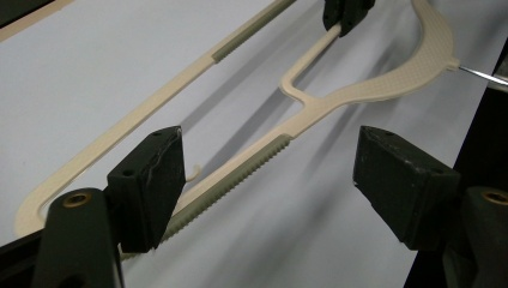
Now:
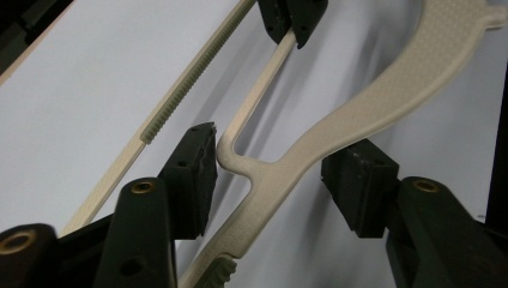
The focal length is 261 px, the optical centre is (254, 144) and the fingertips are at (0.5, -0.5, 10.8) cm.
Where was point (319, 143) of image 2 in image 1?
[347, 95]
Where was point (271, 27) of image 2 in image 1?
[327, 16]
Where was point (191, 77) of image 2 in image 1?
[250, 30]
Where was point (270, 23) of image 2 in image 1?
[327, 13]
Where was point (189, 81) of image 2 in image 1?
[249, 32]
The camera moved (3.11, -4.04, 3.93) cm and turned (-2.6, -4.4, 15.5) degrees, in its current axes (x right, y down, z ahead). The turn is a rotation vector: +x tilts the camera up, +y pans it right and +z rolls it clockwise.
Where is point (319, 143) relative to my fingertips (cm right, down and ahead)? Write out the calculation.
Same point in image 1: (347, 95)
Lens distortion: small
With the camera's turn undone = (347, 95) rotated by (2.6, 4.4, -15.5) degrees = (352, 54)
Parallax in y = 54 − 143 = -89 px
Pixels from centre = 54 − 144 = -90 px
Depth = (focal length × move down − pixels from centre × move ahead) ÷ parallax = (261 × (-4.04) − (-90) × 3.93) ÷ (-89) = (-1054.44 − (-353.7)) ÷ (-89) = -700.74 ÷ (-89) = 7.9 cm
Right of the camera = (x − centre x) × depth ÷ focal length = (319 − 254) × 7.9 ÷ 261 = 2.0 cm
Down from the camera = (y − centre y) × depth ÷ focal length = (143 − 144) × 7.9 ÷ 261 = 0.0 cm
Offset = (right, down, depth) − fingertips = (2.0, 0.0, 7.9) − (0.5, -0.5, 10.8) = (1.5, 0.5, -2.9) cm
Between the fingers? maybe
